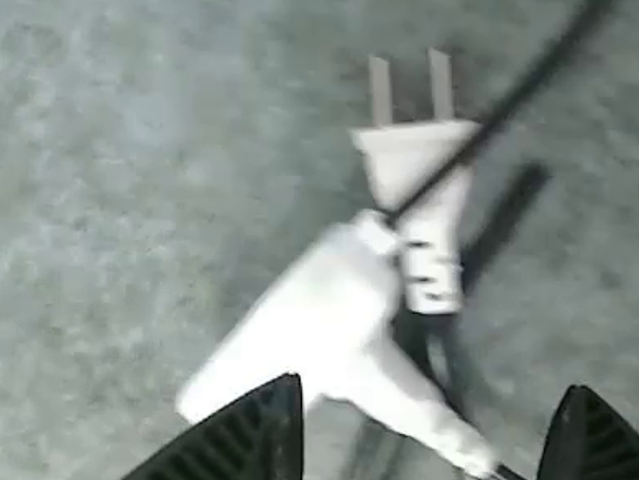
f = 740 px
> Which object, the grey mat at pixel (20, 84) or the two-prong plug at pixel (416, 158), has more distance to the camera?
The grey mat
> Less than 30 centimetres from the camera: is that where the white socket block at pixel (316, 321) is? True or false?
True
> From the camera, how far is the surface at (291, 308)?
15.5 centimetres
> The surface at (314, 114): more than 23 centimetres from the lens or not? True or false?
False
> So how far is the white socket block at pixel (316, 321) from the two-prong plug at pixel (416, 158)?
4.0 centimetres
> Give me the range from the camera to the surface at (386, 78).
16.3 centimetres
